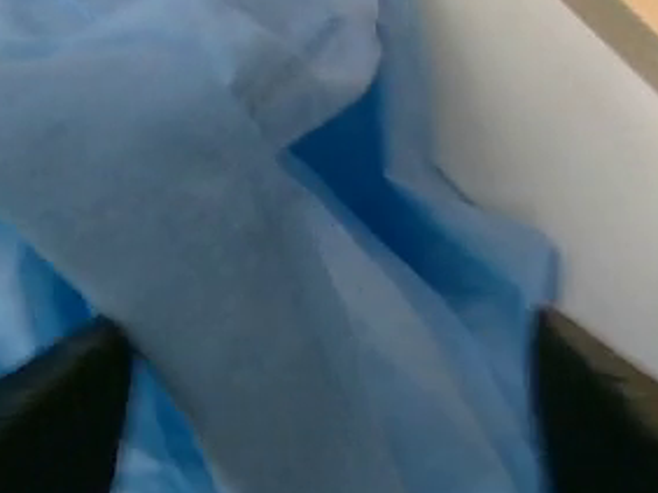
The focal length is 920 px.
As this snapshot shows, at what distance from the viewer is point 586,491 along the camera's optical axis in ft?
0.375

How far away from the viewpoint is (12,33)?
380mm

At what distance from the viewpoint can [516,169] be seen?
1.383ft

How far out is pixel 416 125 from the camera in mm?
410

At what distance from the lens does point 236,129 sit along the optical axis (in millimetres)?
156

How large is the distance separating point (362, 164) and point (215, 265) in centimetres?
24.3

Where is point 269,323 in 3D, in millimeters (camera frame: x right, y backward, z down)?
(-10, -153, 13)

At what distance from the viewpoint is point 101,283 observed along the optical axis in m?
0.141

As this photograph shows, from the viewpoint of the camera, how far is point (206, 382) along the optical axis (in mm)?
146

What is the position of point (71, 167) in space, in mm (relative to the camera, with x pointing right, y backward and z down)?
(-41, -146, -13)

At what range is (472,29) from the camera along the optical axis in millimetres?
433

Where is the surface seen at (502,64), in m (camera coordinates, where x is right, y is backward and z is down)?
(0.083, -0.429, -0.087)

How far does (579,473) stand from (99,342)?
0.218ft

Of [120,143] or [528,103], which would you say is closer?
[120,143]

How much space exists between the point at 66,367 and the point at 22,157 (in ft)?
0.149

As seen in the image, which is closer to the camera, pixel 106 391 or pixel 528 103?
pixel 106 391

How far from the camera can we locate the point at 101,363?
0.125 m

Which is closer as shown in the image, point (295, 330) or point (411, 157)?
point (295, 330)

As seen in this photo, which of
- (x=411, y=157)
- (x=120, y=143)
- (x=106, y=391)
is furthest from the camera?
(x=411, y=157)

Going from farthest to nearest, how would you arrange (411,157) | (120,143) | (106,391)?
(411,157), (120,143), (106,391)

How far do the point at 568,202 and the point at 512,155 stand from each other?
0.033m

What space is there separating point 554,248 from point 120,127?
28.1 centimetres
